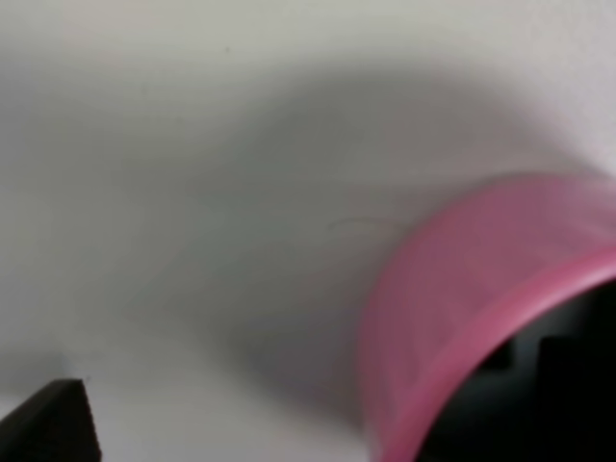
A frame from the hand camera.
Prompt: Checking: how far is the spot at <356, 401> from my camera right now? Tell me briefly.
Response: The spot at <356, 401> has a depth from the camera of 151 mm.

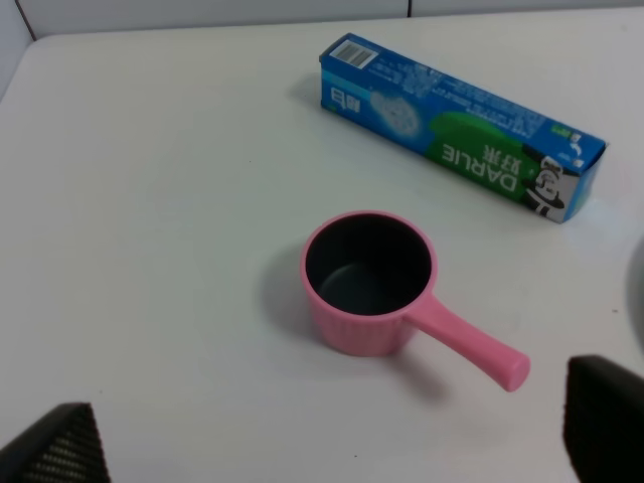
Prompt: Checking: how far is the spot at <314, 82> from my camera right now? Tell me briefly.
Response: The spot at <314, 82> has a depth from the camera of 616 mm.

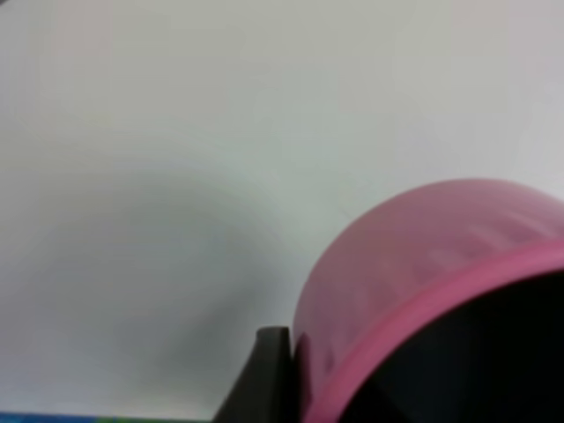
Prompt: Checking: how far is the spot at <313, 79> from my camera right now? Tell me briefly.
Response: The spot at <313, 79> has a depth from the camera of 268 mm.

